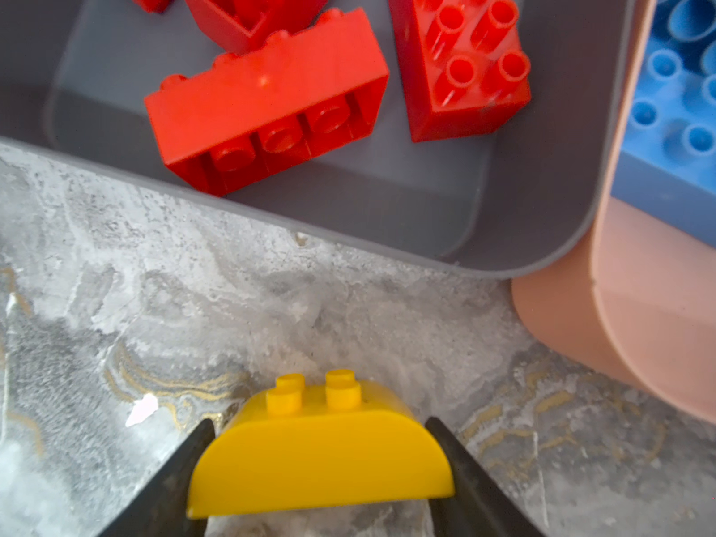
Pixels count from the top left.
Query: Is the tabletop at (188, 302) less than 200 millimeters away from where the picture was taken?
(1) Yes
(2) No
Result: (1) Yes
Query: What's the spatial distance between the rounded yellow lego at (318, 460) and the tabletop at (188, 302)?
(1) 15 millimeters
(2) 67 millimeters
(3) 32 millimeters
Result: (2) 67 millimeters
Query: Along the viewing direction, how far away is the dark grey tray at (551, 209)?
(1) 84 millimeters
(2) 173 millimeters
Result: (1) 84 millimeters
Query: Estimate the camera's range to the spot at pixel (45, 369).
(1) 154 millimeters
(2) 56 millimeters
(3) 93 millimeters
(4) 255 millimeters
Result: (3) 93 millimeters
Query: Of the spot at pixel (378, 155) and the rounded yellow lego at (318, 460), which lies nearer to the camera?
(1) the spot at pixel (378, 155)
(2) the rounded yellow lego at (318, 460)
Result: (2) the rounded yellow lego at (318, 460)
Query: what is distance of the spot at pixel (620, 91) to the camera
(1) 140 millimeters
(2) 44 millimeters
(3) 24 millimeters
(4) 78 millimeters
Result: (4) 78 millimeters
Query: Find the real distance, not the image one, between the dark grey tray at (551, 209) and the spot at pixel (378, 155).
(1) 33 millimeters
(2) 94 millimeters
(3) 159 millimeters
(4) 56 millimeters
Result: (4) 56 millimeters
